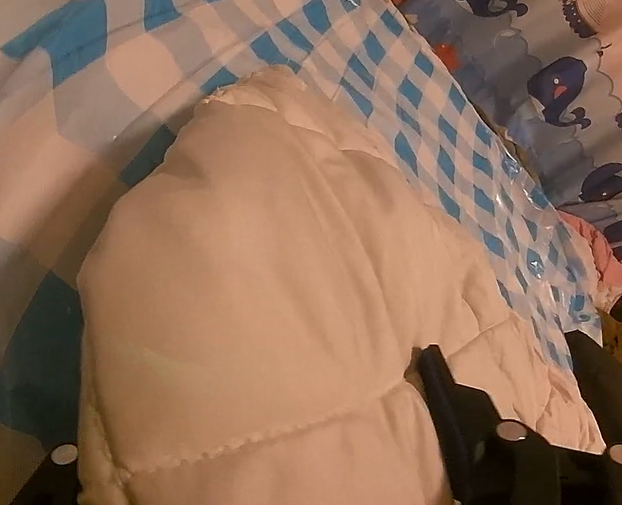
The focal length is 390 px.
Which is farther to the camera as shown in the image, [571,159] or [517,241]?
[571,159]

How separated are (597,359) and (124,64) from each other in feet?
2.856

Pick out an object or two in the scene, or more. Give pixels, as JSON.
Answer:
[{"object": "glossy blue-and-white checked cover", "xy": [23, 50]}, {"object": "white quilted coat", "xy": [279, 286]}]

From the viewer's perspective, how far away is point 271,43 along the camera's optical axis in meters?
0.333

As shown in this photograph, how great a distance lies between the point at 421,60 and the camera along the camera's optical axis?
2.245 ft

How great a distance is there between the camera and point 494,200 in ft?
2.266

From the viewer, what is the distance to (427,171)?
536 millimetres

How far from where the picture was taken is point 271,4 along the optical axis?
375mm

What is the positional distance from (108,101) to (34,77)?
0.039 metres

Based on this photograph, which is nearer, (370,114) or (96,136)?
(96,136)

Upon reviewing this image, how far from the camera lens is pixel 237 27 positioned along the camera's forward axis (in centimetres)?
28.7

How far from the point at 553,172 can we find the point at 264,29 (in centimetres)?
111.5

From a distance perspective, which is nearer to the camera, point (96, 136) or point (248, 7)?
point (96, 136)

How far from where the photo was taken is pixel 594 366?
0.616 m

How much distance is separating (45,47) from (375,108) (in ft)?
1.406

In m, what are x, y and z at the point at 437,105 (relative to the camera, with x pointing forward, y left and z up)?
(0.679, -0.233, 0.276)

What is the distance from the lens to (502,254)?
608mm

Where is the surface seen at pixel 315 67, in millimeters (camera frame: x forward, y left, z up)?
(399, -3, 200)
